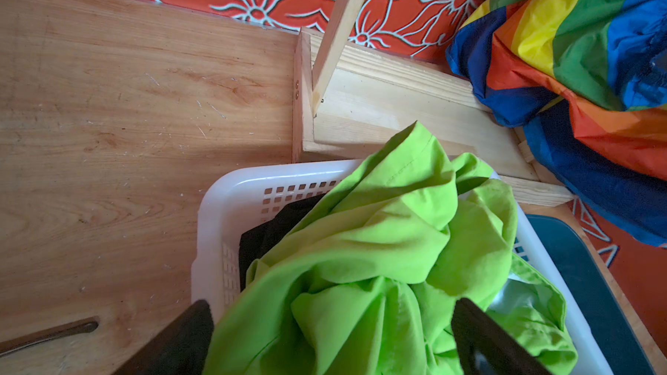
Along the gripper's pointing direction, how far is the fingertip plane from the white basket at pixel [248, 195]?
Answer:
Something like 0.113 m.
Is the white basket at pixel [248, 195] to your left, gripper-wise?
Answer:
yes
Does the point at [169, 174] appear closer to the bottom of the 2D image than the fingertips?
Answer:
No.
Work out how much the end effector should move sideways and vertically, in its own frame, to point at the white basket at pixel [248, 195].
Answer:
Move the gripper 0.068 m to the left and 0.022 m down.
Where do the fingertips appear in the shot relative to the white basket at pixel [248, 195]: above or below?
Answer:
In the shot, the fingertips are below the white basket at pixel [248, 195].
